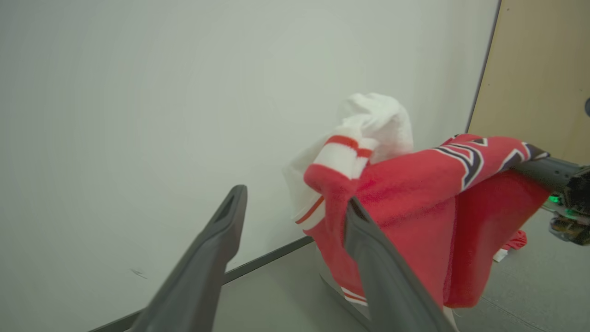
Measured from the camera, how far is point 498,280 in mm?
420

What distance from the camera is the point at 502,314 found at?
0.379 m

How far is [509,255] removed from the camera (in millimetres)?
459

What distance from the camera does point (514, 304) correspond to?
0.382 metres

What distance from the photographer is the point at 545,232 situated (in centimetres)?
52.0

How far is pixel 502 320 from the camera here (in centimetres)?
37.6

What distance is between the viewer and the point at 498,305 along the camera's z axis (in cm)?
38.9

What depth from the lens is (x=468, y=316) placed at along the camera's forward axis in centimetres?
40.8

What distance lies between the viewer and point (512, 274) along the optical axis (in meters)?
0.423
